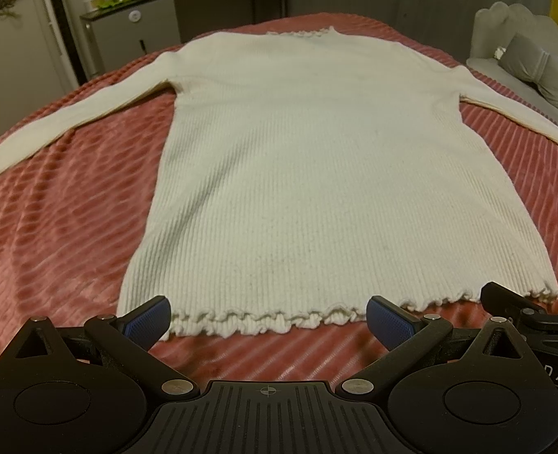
Prompt: How far off is the spot at <507, 250> from the spot at <434, 100> (cm)? Answer in a sentence.
Response: Between the spot at <434, 100> and the spot at <507, 250>, the distance is 25.0 centimetres.

Prompt: Tell me if the spot at <188, 1> is farther away than the spot at <434, 100>.
Response: Yes

Prompt: How far away does the spot at <404, 366> sit from the point where this was shot (cm)? Answer in a sentence.
Response: The spot at <404, 366> appears at a camera distance of 7.0 centimetres.

Prompt: Tell me which of the spot at <414, 341> and the spot at <440, 280> is more distant from the lens. Answer in a sentence.
Response: Of the spot at <414, 341> and the spot at <440, 280>, the one with the larger depth is the spot at <440, 280>.

Prompt: Depth estimate for the spot at <507, 250>, please. Answer in cm. Answer in a sentence.
Response: From the look of it, the spot at <507, 250> is 22.6 centimetres from the camera.

Prompt: How far is the spot at <338, 263> from me, looking through this camera (cm)? Answer in a sentence.
Response: The spot at <338, 263> appears at a camera distance of 22.5 centimetres.

